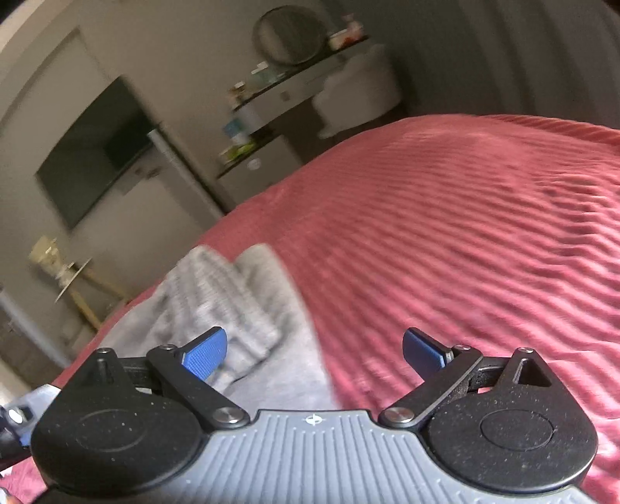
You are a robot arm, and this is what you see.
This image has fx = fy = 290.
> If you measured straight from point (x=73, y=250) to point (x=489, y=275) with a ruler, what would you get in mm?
2516
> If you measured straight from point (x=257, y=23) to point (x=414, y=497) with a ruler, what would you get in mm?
2106
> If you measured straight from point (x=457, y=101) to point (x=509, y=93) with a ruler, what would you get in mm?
350
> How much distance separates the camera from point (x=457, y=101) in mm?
1116
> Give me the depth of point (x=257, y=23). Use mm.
1374
